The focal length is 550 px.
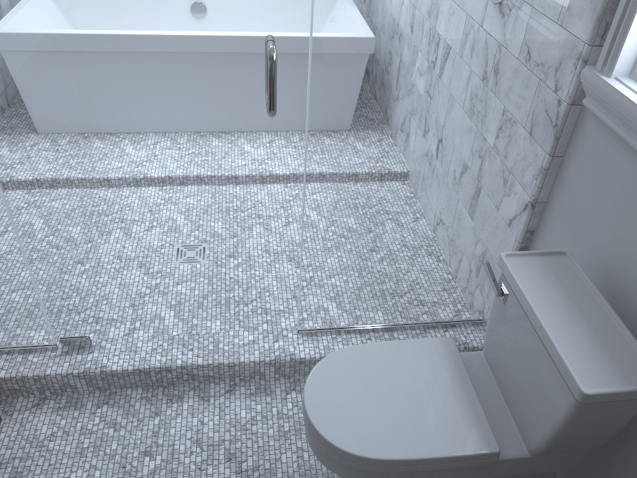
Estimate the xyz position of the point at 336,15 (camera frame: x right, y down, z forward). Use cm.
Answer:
(17, -201, 497)

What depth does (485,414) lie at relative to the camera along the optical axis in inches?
53.7

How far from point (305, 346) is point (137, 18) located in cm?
383

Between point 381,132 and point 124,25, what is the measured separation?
2.36m

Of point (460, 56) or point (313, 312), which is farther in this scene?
point (460, 56)

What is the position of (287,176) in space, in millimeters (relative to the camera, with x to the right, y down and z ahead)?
(-233, -464, 4092)

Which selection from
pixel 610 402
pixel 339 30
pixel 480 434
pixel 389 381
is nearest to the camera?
pixel 610 402

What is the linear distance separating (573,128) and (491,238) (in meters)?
2.56

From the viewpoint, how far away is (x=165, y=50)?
13.5 ft

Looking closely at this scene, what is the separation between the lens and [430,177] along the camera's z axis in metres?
4.31

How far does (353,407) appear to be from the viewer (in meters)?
1.36

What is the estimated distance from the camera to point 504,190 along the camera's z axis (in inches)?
156

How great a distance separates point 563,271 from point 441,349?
379 millimetres

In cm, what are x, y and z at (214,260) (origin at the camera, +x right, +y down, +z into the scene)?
(-66, 14, 350)

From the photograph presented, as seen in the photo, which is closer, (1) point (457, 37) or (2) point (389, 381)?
(2) point (389, 381)

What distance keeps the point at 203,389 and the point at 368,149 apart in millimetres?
3007

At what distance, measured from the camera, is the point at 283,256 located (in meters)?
3.66

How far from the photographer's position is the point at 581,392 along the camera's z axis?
1.11 meters

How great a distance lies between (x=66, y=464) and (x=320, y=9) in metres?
4.41

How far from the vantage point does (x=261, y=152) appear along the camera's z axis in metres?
4.20

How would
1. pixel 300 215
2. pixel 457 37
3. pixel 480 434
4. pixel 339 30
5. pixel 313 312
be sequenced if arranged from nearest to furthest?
pixel 480 434 → pixel 313 312 → pixel 300 215 → pixel 457 37 → pixel 339 30

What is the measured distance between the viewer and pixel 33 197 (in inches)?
149

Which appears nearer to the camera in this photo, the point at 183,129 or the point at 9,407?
the point at 9,407
